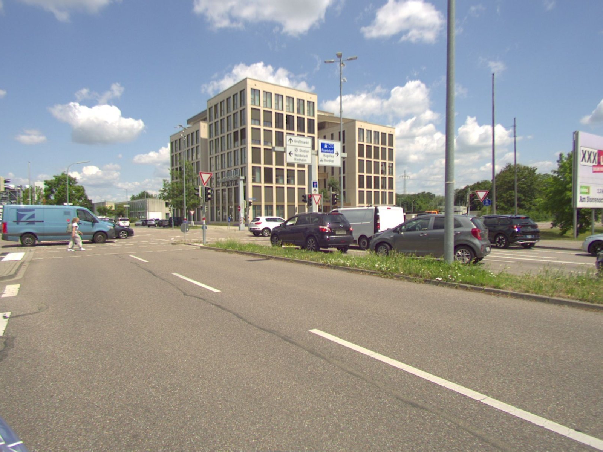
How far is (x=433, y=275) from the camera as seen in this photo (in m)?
7.79

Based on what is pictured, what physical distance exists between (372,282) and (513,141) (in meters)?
39.4

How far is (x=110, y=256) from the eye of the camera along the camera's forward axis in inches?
624

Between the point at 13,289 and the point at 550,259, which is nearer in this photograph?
the point at 13,289

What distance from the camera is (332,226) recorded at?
47.9ft

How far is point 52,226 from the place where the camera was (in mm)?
21012

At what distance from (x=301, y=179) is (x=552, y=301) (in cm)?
7190

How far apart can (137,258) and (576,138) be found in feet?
79.3

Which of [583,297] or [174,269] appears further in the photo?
[174,269]

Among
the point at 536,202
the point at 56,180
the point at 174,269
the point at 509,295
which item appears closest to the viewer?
the point at 509,295

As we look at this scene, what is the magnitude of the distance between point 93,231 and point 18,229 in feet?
12.3

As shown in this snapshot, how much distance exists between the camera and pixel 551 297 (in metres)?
6.00

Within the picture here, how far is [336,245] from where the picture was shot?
14401mm

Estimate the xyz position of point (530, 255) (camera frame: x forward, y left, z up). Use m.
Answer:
(16.26, -9.55, -1.21)

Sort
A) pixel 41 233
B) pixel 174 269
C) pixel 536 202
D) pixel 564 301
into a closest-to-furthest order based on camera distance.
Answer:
pixel 564 301
pixel 174 269
pixel 41 233
pixel 536 202

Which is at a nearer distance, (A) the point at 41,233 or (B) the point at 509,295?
(B) the point at 509,295

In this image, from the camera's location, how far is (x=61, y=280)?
916cm

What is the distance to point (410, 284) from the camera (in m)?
7.83

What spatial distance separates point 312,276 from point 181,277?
3405mm

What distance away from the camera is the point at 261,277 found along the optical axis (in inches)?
365

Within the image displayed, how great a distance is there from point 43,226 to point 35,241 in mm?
896

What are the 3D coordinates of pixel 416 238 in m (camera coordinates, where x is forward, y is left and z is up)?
(11.72, -3.50, -0.38)

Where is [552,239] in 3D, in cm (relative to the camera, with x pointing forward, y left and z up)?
(2361, -1518, -81)
